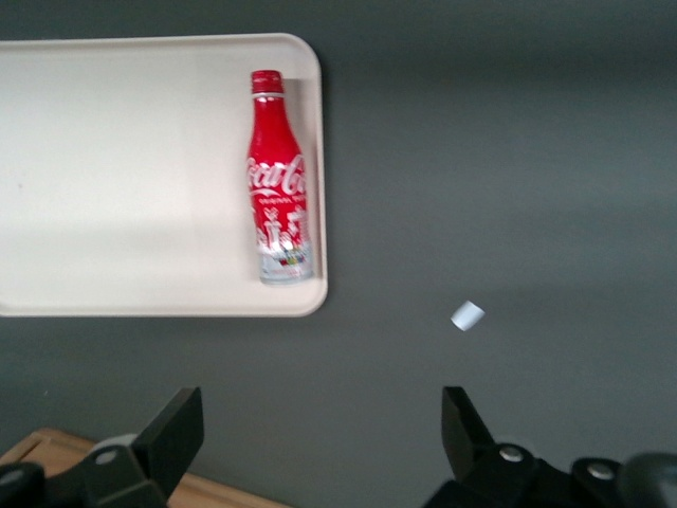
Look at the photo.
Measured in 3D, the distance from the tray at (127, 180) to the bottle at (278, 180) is 166 millimeters.
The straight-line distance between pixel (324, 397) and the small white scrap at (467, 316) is 182 millimeters.
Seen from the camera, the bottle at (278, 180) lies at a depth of 365 millimeters.
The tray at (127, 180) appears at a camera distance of 408 millimeters.
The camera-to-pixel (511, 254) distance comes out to 413 millimeters.
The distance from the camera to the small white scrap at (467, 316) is 430 millimeters.
